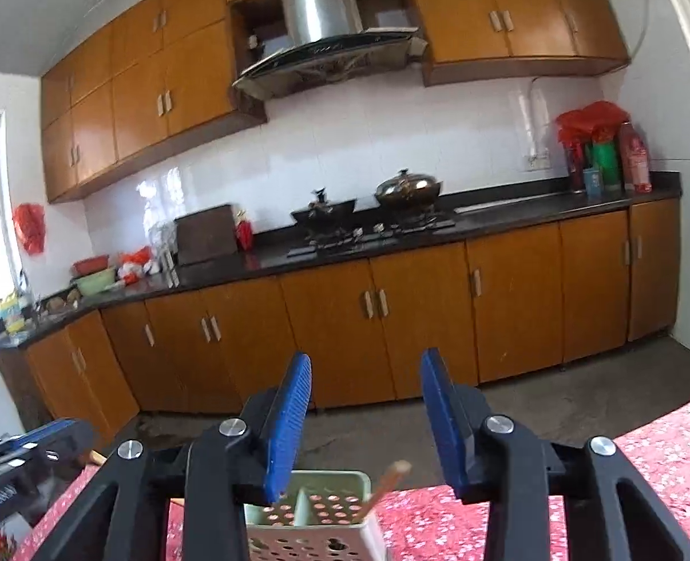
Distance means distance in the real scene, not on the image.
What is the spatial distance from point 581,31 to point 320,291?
5.790ft

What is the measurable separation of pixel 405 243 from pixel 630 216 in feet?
3.29

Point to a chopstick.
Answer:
(388,479)

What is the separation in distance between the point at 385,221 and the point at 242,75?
0.93 meters

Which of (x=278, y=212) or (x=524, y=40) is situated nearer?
(x=524, y=40)

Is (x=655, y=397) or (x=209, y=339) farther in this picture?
(x=209, y=339)

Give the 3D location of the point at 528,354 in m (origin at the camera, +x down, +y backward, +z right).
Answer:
(0.326, -1.357, 0.788)

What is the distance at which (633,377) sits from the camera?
1.13 m

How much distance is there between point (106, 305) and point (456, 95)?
217.5cm

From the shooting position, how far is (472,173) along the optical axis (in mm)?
1705

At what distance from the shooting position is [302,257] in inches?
55.54

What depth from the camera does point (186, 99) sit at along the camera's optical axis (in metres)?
1.44

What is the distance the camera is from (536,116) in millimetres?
1568

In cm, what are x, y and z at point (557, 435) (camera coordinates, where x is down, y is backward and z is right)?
(58.5, -104.4, 77.4)

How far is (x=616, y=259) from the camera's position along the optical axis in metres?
1.18

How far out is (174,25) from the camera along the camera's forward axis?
1.33 meters

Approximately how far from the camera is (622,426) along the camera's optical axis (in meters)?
0.93

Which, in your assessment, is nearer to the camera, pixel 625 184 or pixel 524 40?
pixel 524 40
